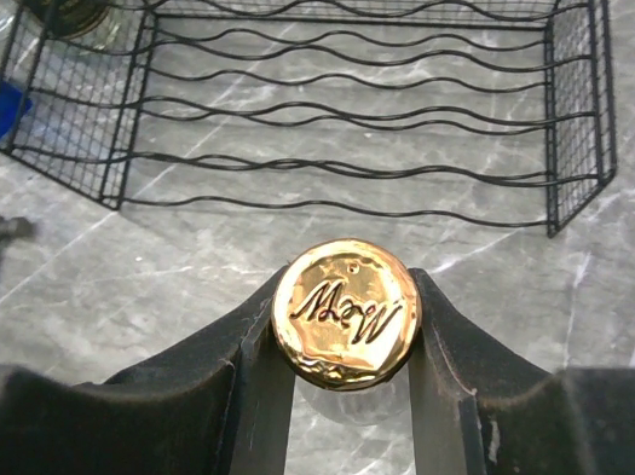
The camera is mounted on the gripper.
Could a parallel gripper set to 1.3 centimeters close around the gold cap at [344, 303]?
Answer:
Nope
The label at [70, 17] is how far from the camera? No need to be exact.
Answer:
Maybe 44 centimeters.
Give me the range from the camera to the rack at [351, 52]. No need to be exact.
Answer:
48 centimeters.
